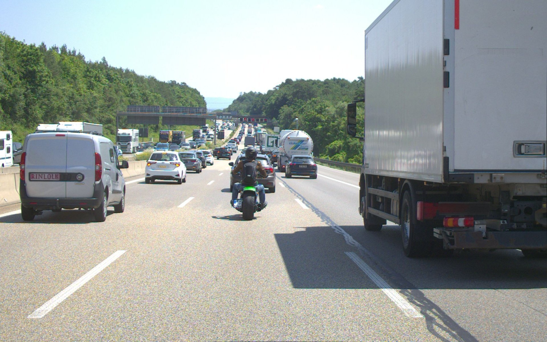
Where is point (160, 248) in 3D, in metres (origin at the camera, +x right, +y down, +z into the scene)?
(-1.73, 1.24, 15.20)

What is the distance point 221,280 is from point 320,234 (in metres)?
6.89

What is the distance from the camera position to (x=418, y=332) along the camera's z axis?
8277mm

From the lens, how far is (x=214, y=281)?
11521 mm

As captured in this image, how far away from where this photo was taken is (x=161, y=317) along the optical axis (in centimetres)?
892

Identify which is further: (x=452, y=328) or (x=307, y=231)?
(x=307, y=231)

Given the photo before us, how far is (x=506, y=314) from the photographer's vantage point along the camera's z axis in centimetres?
931

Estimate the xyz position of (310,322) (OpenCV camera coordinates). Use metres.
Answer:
(0.35, 1.39, 8.78)

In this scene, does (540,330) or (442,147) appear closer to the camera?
(540,330)

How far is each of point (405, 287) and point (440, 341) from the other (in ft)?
10.3

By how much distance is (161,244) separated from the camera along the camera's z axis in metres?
15.8

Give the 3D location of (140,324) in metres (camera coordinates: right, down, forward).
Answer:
(-1.15, 1.37, 8.57)

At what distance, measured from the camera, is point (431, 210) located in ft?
43.0

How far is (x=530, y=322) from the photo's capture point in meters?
8.84

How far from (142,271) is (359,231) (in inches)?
304

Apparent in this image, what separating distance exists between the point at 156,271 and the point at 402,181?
5539 millimetres

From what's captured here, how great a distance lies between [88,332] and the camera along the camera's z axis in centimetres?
823

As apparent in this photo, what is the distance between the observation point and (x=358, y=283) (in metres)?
11.4

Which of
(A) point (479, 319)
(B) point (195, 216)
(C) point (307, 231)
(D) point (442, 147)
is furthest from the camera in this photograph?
(B) point (195, 216)

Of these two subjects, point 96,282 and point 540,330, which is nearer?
point 540,330

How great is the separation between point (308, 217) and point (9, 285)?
12622 millimetres

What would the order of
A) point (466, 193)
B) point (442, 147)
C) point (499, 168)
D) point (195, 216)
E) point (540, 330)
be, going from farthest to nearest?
1. point (195, 216)
2. point (466, 193)
3. point (442, 147)
4. point (499, 168)
5. point (540, 330)

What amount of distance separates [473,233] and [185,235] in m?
7.02
